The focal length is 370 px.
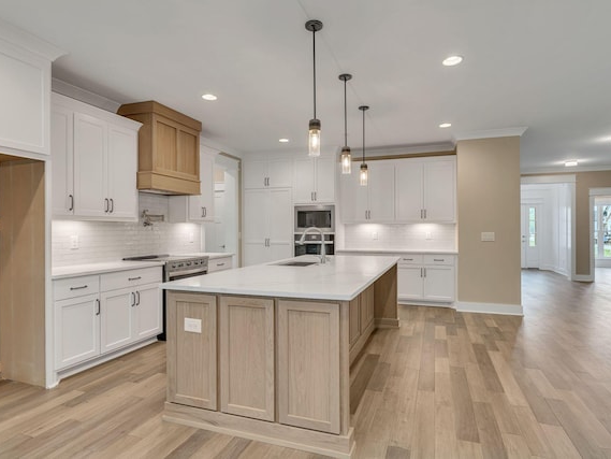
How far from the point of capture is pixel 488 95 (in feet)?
12.5

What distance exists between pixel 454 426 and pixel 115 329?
9.76 feet

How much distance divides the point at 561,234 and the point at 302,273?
9715mm

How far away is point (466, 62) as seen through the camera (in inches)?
121

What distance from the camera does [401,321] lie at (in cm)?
485

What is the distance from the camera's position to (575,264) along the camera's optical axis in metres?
8.35

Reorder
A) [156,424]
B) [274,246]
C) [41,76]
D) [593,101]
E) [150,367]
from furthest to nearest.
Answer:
[274,246]
[593,101]
[150,367]
[41,76]
[156,424]

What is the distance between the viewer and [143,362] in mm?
3449

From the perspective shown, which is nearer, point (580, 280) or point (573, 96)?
point (573, 96)

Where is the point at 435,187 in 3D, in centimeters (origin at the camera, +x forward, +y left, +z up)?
(592, -212, 68)

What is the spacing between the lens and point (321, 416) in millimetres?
2077

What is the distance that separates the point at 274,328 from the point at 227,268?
10.3 feet

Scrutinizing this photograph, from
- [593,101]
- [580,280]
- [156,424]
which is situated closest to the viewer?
[156,424]

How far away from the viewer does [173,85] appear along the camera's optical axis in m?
3.58

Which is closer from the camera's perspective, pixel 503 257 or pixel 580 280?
pixel 503 257

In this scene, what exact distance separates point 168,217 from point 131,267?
1447mm

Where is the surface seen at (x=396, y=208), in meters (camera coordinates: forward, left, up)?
(6.18, -1.55, 0.36)

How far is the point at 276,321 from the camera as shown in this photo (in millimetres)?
2180

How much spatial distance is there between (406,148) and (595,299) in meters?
4.19

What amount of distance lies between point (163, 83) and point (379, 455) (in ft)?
11.5

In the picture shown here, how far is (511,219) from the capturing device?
5.14 m

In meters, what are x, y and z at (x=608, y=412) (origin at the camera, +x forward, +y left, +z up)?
(2.42, -2.03, -1.23)

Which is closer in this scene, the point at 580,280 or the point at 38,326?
the point at 38,326
